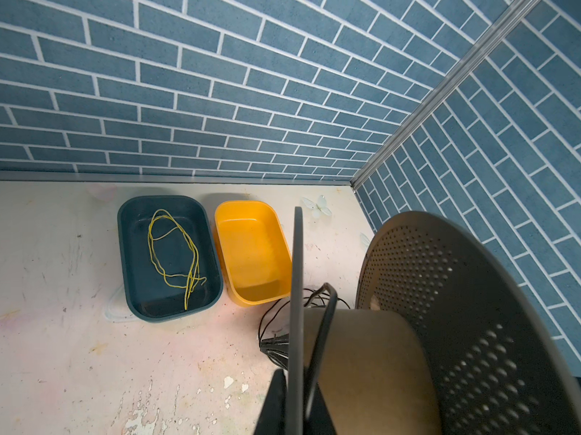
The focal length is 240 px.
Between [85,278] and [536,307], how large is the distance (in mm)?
1002

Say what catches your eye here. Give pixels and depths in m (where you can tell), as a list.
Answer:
- dark teal tray [175,301]: 0.486 m
- thin yellow-green wire [171,256]
- yellow tray [254,256]: 0.623 m
- black cable [324,331]

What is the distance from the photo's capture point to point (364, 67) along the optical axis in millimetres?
603

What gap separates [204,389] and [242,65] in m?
0.581

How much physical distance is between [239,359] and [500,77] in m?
0.893

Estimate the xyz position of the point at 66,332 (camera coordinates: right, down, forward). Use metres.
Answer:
(-0.373, 0.180, 0.394)

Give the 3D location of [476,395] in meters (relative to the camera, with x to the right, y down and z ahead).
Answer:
(0.062, 0.056, 0.077)

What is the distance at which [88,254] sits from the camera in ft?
1.534

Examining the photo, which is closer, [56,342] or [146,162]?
[56,342]

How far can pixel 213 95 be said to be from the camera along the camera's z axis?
1.726 ft

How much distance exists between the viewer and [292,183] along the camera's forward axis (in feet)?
2.793

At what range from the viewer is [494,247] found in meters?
0.656

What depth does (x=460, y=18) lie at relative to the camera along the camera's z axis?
0.590 m

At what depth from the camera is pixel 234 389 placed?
0.454 metres

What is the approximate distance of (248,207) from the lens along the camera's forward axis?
0.637m

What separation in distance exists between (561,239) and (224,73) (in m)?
0.809

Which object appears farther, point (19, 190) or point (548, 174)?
point (548, 174)

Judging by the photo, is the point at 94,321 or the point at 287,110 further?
the point at 287,110
